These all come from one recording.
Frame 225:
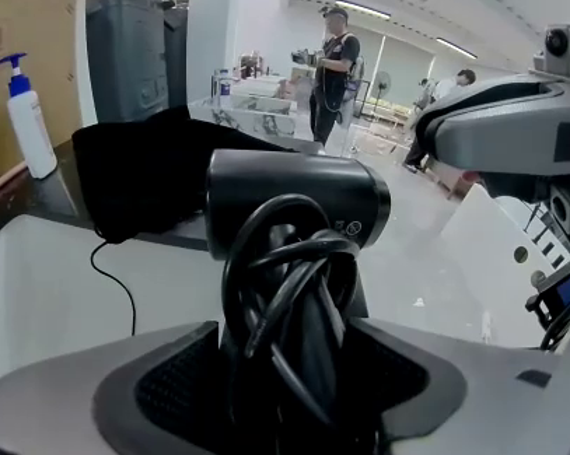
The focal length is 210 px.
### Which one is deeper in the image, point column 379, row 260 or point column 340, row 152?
Point column 340, row 152

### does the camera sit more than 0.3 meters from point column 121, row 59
Yes

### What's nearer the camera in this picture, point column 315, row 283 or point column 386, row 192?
Point column 315, row 283

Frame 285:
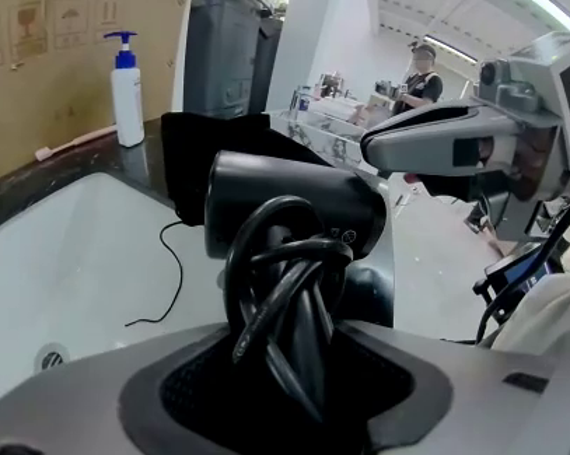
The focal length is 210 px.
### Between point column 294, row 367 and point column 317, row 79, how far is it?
Approximately 1.47 meters

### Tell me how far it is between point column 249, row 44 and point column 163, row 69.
Approximately 0.81 meters

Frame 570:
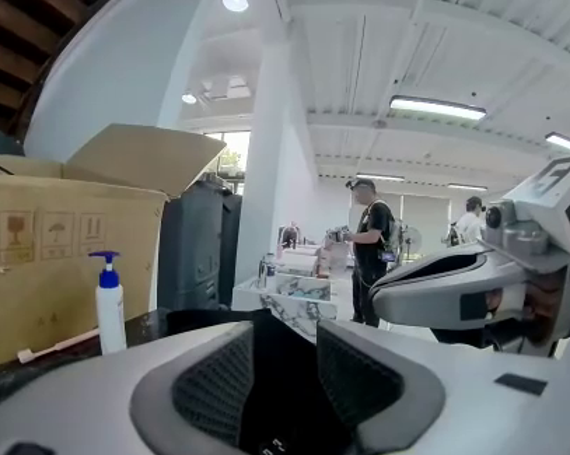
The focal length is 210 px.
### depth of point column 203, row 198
Approximately 1.03 meters

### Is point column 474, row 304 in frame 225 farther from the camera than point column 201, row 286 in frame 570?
Yes

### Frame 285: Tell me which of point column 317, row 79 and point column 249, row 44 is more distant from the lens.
Point column 317, row 79

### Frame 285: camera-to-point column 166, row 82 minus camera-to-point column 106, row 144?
Approximately 0.09 meters

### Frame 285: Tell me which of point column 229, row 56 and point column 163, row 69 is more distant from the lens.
Point column 229, row 56

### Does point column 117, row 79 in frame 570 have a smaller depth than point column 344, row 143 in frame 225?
Yes

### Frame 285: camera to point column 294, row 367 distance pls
Approximately 0.09 meters

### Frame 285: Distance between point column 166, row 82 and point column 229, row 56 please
Approximately 0.62 meters

